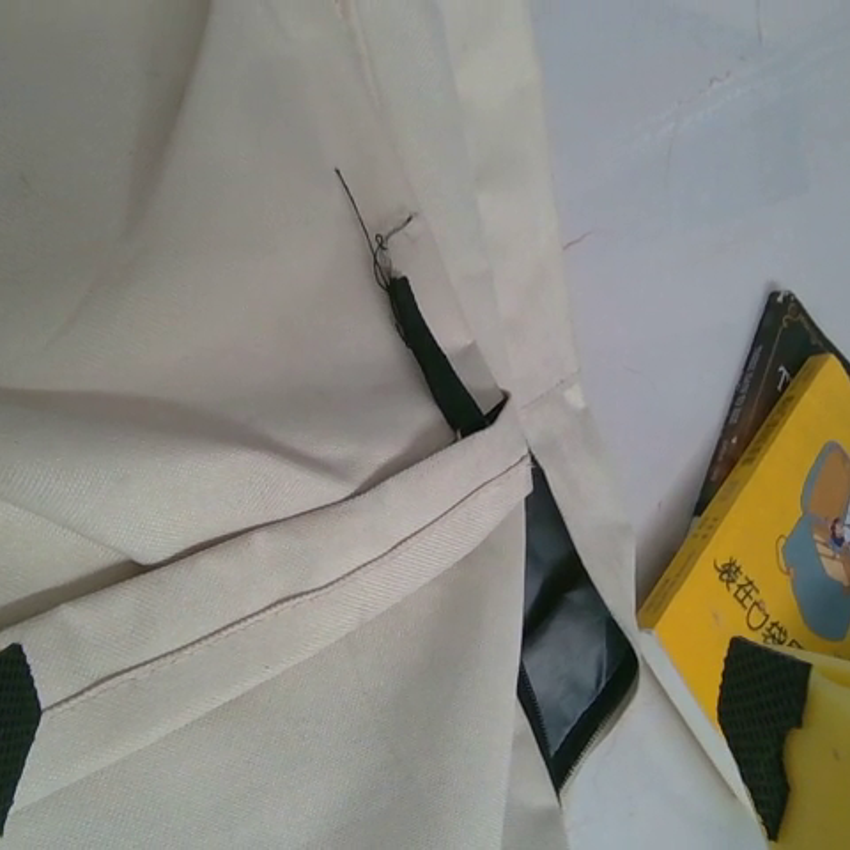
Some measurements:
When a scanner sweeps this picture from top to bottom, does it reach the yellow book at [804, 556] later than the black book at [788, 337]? yes
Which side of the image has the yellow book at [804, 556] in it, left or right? right
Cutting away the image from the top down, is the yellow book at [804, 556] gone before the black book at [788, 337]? no
